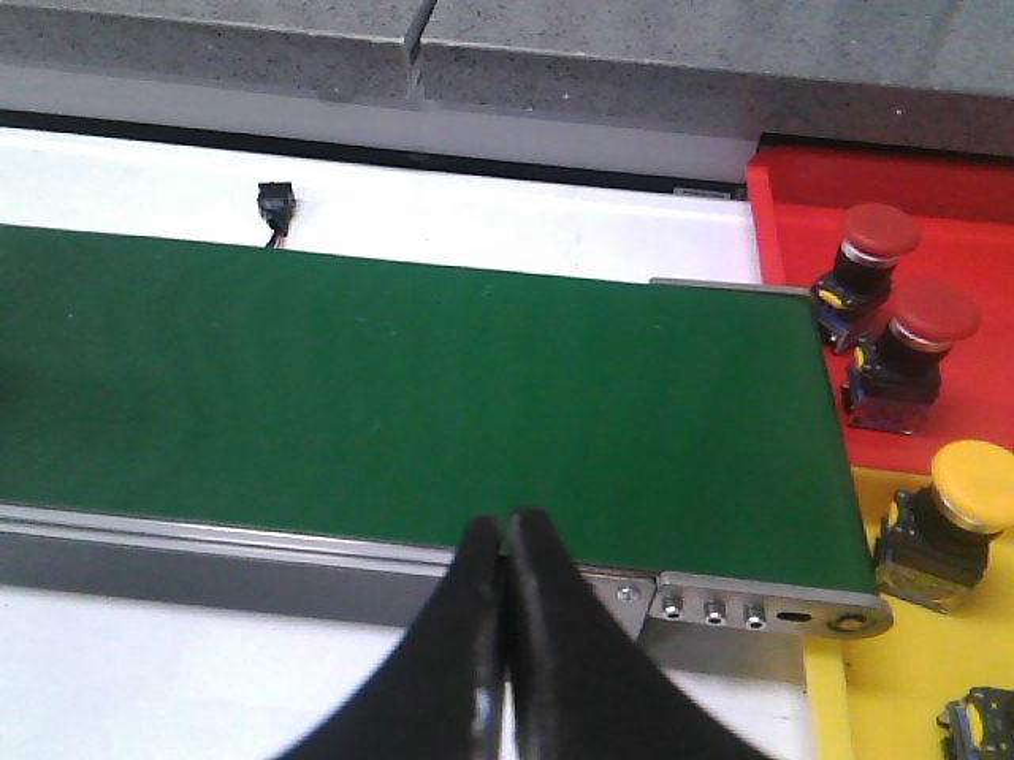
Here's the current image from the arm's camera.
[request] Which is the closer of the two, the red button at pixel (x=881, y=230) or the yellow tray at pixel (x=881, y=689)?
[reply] the yellow tray
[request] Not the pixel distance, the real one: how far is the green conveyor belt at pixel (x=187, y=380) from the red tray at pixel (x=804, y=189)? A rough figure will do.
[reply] 40 centimeters
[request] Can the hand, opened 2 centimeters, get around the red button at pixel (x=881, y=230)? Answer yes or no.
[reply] no
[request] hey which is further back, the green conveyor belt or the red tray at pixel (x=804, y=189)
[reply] the red tray
